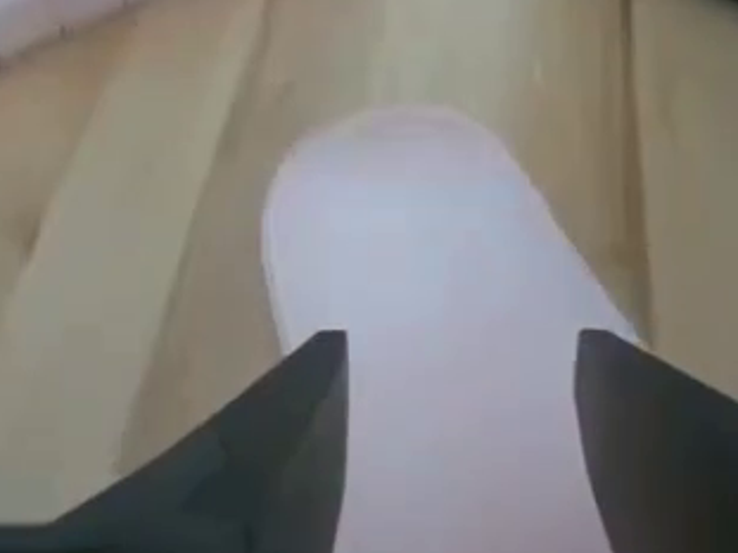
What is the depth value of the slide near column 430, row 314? approx. 8.6 in
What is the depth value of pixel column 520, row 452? approx. 7.8 in
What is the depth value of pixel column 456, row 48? approx. 10.7 in
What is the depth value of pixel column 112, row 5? approx. 11.3 in
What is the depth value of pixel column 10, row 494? approx. 7.8 in
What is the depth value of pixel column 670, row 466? approx. 3.1 in
